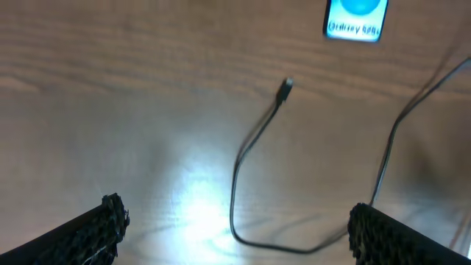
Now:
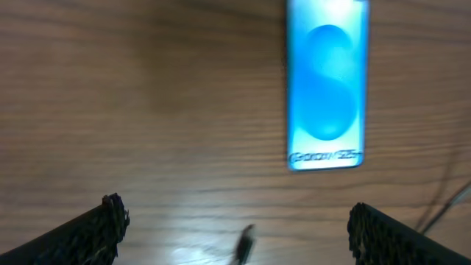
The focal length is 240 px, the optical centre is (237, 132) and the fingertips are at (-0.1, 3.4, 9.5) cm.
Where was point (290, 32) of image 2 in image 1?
out of view
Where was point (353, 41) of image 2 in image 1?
out of view
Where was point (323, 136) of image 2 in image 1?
[354, 10]
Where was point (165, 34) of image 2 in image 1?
out of view
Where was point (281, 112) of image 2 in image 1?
out of view
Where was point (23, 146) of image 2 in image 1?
out of view
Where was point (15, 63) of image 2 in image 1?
out of view
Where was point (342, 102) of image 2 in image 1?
out of view
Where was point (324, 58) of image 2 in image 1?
out of view
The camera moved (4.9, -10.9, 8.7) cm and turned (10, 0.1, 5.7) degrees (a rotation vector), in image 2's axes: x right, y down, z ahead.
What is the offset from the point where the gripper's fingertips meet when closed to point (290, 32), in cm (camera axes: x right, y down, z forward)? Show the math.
Same point in image 1: out of view, so can't triangulate
Depth by eye ≈ 20.3 cm
Right of the camera = (x − centre x) × depth / focal length = (290 − 237) × 20.3 / 240 = 4.5 cm
Down from the camera = (y − centre y) × depth / focal length = (32 − 132) × 20.3 / 240 = -8.5 cm
From the fingertips = (right, down, depth) − fingertips = (4.5, -8.5, 20.3) − (-0.1, 3.4, 9.5) = (4.6, -11.9, 10.8) cm
Would closing now pinch that exact spot? no
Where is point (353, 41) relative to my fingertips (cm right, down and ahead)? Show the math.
Same point in image 1: out of view, so can't triangulate
Depth by eye ≈ 21.0 cm
Right of the camera ≈ 10.3 cm
Down from the camera ≈ -8.1 cm
From the fingertips = (right, down, depth) − fingertips = (10.3, -8.1, 21.0) − (-0.1, 3.4, 9.5) = (10.4, -11.5, 11.5) cm
Would closing now pinch that exact spot? no
